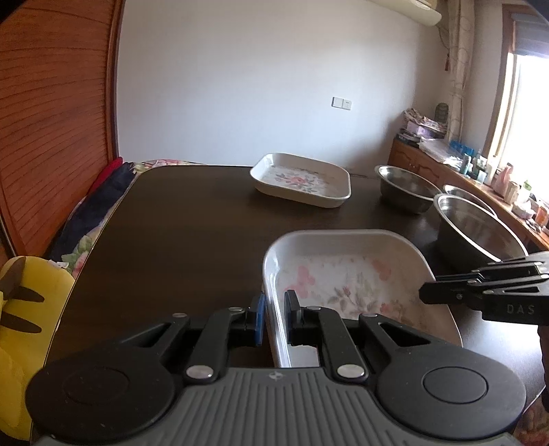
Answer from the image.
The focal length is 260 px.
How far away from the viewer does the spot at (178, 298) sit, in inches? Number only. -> 7.7
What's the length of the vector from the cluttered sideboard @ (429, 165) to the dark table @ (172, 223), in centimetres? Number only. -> 188.1
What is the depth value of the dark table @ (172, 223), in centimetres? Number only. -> 27.7
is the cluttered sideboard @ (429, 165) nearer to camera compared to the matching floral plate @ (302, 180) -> No.
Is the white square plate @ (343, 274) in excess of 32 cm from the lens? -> No.
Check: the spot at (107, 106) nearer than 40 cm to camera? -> No.
